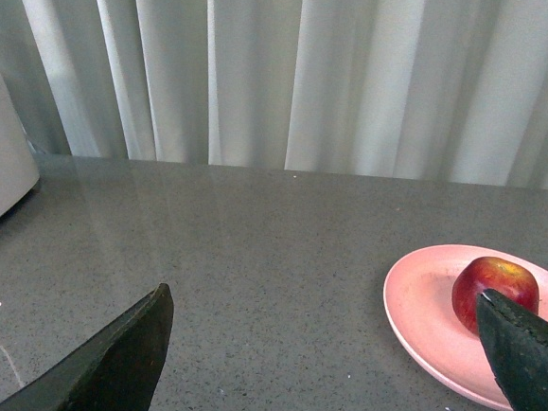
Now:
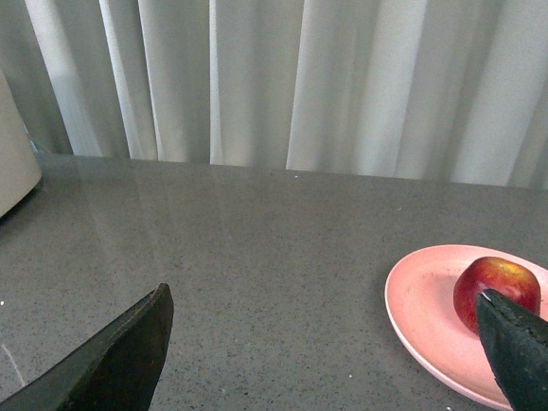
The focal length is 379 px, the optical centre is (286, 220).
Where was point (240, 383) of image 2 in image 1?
[239, 383]
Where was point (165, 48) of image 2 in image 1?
[163, 49]
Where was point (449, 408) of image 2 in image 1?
[447, 408]
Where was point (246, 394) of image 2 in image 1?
[245, 395]
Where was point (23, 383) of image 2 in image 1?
[21, 384]
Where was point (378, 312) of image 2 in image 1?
[376, 312]
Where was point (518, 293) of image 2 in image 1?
[516, 292]
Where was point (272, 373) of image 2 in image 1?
[270, 374]
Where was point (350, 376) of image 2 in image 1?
[349, 376]
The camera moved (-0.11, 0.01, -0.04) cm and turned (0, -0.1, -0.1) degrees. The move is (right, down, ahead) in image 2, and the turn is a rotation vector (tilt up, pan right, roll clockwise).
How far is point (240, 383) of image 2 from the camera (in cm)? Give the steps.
Same point in image 1: (239, 383)
Lens distortion: small
Corrected for the turn = (239, 383) rotated by (0, 0.1, 0.1) degrees = (239, 383)
Shift in x = 239 - 240 = -1 px, too small to triangulate
Estimated depth: about 34.6 cm
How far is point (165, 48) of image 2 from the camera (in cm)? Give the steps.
Same point in image 1: (163, 49)
Lens distortion: small
Corrected for the turn = (163, 49) rotated by (0, 0.1, 0.1) degrees = (164, 49)
Shift in x = 164 - 165 = -1 px, too small to triangulate
Estimated depth: about 63.5 cm
